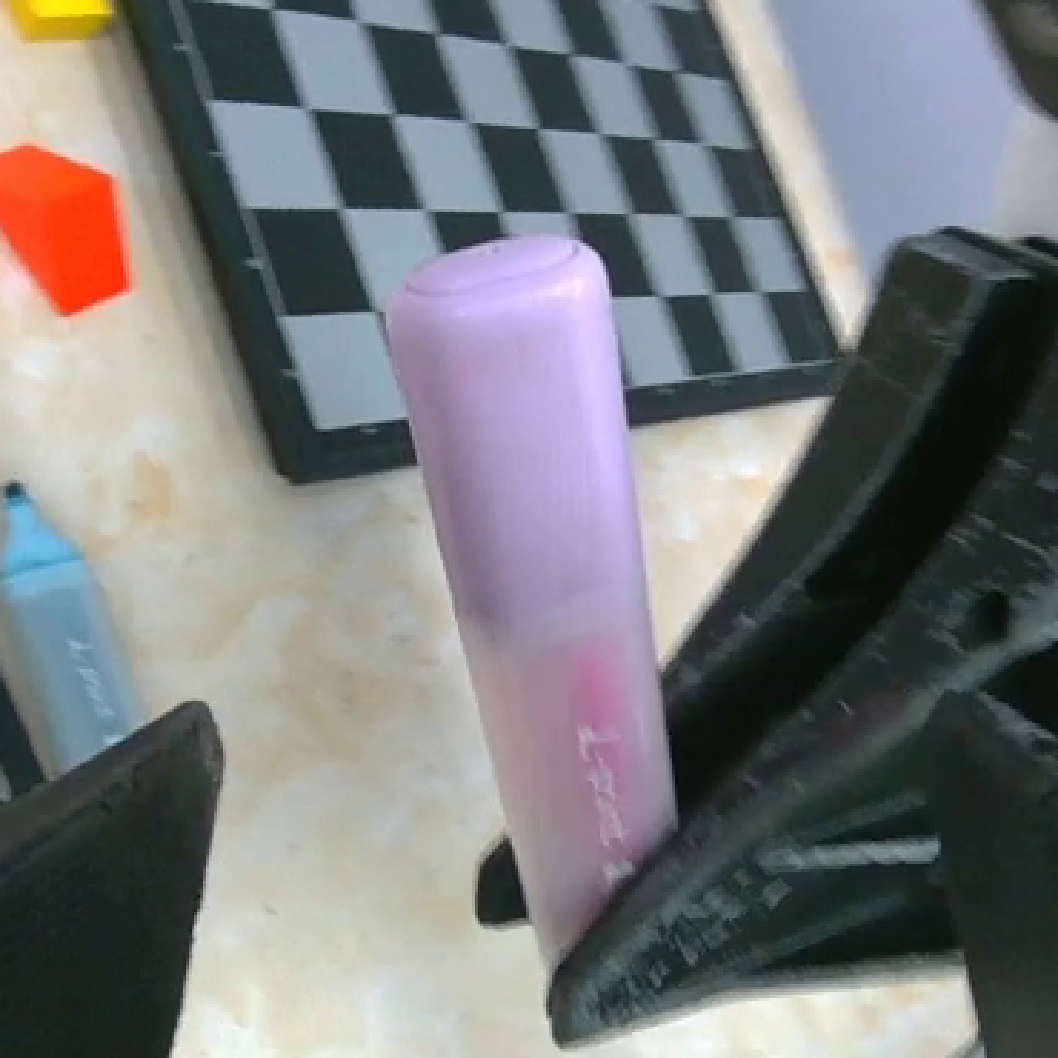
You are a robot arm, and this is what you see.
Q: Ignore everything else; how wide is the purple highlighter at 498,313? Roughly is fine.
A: 2 cm wide.
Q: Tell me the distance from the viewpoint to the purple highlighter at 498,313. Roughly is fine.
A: The camera is 12 cm from the purple highlighter at 498,313.
